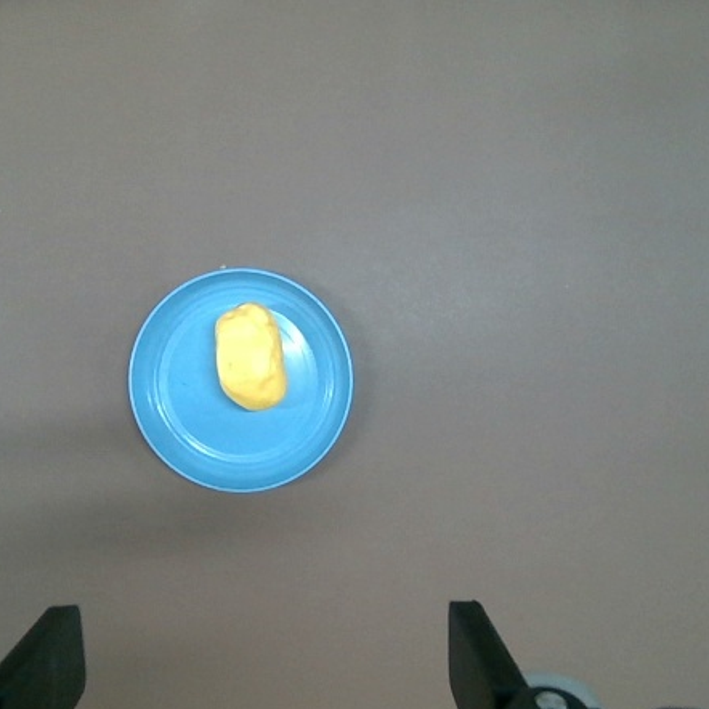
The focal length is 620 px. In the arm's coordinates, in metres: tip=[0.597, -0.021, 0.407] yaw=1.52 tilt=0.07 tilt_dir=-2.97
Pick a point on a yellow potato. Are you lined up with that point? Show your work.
Yellow potato: at (251, 364)
Going straight down, the gripper lands at: (297, 430)
Error right in the image ≈ -0.037 m
Error up in the image ≈ 0.061 m
Image right, in the arm's axes = (cos(yaw), sin(yaw)) = (cos(1.52), sin(1.52)) = (0.051, 0.999)
Image up, in the arm's axes = (-sin(yaw), cos(yaw)) = (-0.999, 0.051)
Move = error right * image right + error up * image up = -0.037 * (0.051, 0.999) + 0.061 * (-0.999, 0.051) = (-0.063, -0.034) m
Target = tip + move = (0.597, -0.021) + (-0.063, -0.034) = (0.534, -0.055) m
Length of the move = sqrt((-0.063)^2 + (-0.034)^2) = 0.072 m
Lined up (within 0.02 m)? 0.072 >= 0.02, so no
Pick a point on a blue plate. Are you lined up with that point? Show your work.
Blue plate: at (226, 448)
Going straight down, the gripper lands at: (297, 430)
Error right in the image ≈ -0.064 m
Error up in the image ≈ -0.014 m
Image right, in the arm's axes = (cos(yaw), sin(yaw)) = (cos(1.52), sin(1.52)) = (0.051, 0.999)
Image up, in the arm's axes = (-sin(yaw), cos(yaw)) = (-0.999, 0.051)
Move = error right * image right + error up * image up = -0.064 * (0.051, 0.999) + (-0.014) * (-0.999, 0.051) = (0.011, -0.065) m
Target = tip + move = (0.597, -0.021) + (0.011, -0.065) = (0.608, -0.086) m
Length of the move = sqrt(0.011^2 + (-0.065)^2) = 0.066 m
Lined up (within 0.02 m)? 0.066 >= 0.02, so no
